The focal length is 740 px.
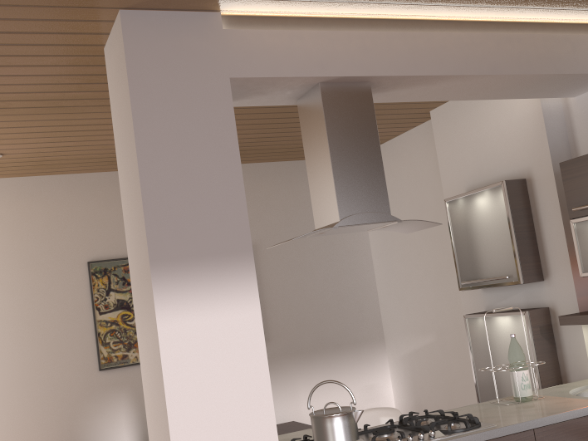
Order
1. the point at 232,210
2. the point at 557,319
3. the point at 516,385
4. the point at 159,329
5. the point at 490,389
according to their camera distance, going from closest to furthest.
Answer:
the point at 159,329
the point at 232,210
the point at 516,385
the point at 557,319
the point at 490,389

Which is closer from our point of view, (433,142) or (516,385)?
(516,385)

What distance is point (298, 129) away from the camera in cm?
512

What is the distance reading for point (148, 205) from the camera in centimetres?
269

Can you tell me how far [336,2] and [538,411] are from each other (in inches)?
77.3

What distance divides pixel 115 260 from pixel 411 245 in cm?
228

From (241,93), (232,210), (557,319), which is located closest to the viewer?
(232,210)

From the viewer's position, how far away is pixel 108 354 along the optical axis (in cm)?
537

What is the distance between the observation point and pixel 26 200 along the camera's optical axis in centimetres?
534

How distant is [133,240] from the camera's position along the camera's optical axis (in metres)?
2.89

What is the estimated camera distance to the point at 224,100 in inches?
113

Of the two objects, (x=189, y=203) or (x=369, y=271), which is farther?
(x=369, y=271)

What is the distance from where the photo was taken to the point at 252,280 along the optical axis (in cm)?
280

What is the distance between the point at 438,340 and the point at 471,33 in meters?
2.80

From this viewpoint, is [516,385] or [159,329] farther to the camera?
[516,385]

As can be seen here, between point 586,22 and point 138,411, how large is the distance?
12.9ft

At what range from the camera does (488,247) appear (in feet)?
14.5

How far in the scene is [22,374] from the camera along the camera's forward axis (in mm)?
5144

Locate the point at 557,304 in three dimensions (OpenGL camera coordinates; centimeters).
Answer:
(148, -47, -416)

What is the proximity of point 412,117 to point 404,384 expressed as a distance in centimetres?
223

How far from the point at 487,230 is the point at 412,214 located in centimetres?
132

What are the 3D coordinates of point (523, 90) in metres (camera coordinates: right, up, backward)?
(1.17, 0.67, -3.77)

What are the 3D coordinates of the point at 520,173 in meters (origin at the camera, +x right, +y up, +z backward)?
(1.33, 0.28, -4.34)
